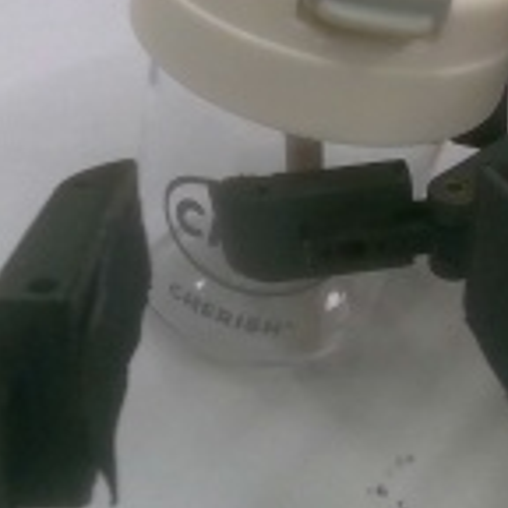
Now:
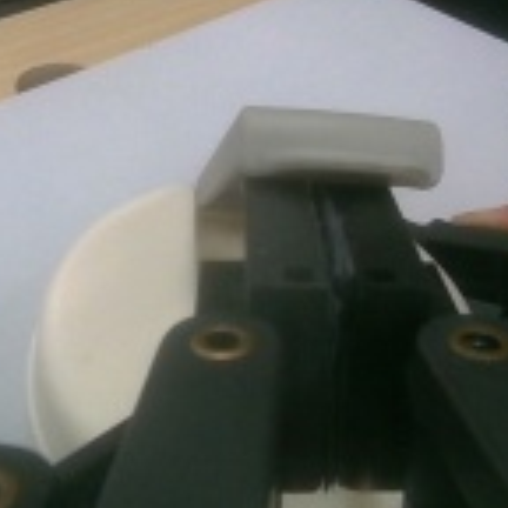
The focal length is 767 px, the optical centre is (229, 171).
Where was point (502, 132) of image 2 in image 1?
out of view
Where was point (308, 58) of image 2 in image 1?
out of view
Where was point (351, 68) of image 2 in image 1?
out of view
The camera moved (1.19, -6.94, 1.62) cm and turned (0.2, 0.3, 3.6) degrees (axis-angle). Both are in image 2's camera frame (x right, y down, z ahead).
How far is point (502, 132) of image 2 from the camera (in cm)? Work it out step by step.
Match in image 1: out of view, so can't triangulate
Estimated depth ≈ 41.7 cm
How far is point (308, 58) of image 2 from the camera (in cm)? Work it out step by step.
Match in image 1: out of view, so can't triangulate
Estimated depth ≈ 45.6 cm
